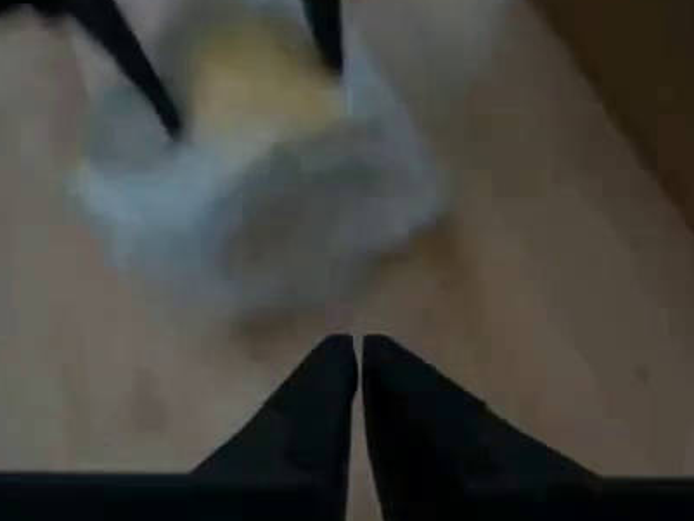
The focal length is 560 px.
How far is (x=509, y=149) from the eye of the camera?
0.970 feet

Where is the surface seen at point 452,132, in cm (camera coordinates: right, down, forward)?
(5.5, -6.7, 30.0)

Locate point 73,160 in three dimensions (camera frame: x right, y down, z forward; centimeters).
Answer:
(-14.7, -5.4, 28.9)

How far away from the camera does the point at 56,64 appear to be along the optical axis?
12.52 inches

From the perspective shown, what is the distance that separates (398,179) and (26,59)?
0.771 feet

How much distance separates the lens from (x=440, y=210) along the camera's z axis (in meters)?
0.28

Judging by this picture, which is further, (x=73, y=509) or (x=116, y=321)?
(x=116, y=321)

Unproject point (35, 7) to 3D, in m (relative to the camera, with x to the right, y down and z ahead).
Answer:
(-0.111, -0.090, 0.190)

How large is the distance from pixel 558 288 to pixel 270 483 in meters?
0.25

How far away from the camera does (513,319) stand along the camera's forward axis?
25.6 cm

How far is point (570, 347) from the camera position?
25.2cm

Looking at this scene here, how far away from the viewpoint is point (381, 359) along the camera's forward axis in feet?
0.31

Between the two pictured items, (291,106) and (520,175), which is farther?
(520,175)

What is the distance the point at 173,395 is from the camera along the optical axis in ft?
0.77

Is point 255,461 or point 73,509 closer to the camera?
point 73,509

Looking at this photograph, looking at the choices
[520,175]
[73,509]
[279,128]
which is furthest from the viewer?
[520,175]

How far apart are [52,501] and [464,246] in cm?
25.1

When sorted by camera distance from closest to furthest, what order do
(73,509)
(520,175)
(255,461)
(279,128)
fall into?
(73,509)
(255,461)
(279,128)
(520,175)

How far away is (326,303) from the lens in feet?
0.84

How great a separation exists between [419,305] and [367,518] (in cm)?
9.2

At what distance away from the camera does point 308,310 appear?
10.04 inches

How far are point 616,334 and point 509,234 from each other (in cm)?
6.4

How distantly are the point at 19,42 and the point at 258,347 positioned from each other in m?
0.25
